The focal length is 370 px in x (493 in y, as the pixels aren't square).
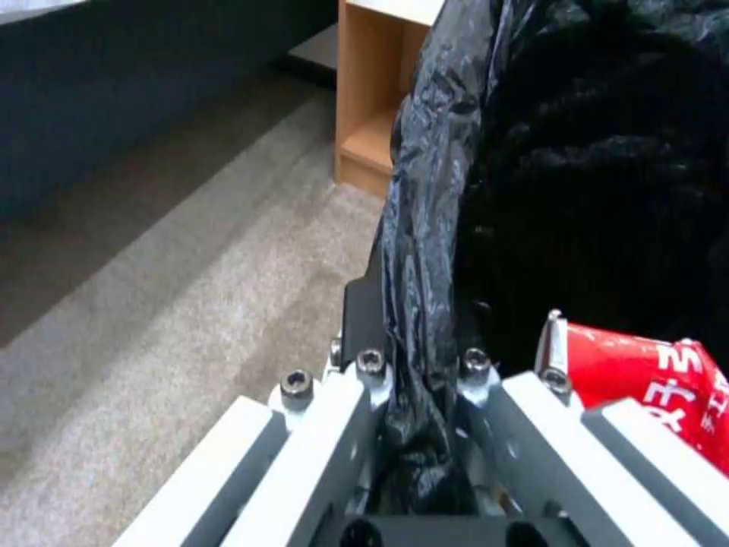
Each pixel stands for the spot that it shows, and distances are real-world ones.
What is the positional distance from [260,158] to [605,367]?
31.84 inches

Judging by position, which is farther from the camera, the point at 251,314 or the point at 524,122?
the point at 251,314

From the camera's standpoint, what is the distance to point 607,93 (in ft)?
0.537

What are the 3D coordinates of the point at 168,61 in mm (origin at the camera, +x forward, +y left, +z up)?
(476, 253, 206)

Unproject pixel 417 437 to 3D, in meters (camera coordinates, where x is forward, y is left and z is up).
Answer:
(0.087, -0.013, -0.029)

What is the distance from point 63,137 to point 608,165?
1.639ft

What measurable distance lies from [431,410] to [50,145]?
47.7 centimetres

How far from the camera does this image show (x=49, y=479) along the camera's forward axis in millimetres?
413

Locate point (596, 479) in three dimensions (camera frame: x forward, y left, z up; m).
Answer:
(0.061, -0.039, -0.026)

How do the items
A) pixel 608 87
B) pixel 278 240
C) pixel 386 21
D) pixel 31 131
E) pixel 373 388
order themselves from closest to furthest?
pixel 373 388, pixel 608 87, pixel 31 131, pixel 278 240, pixel 386 21

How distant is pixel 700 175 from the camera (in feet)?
0.559

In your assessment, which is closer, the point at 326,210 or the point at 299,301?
the point at 299,301

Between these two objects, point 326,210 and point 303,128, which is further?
point 303,128

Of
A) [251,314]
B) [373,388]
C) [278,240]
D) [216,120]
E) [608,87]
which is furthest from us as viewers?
[216,120]

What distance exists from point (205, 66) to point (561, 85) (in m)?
0.511

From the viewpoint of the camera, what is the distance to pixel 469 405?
89mm

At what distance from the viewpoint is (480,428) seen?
0.088 m

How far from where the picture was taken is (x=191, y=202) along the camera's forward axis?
2.379 ft

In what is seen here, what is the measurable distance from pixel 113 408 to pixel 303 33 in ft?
1.894

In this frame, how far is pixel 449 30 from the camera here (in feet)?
0.373

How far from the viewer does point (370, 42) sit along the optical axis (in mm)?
743

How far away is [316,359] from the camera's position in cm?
53.8

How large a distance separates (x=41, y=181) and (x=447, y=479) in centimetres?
48.9
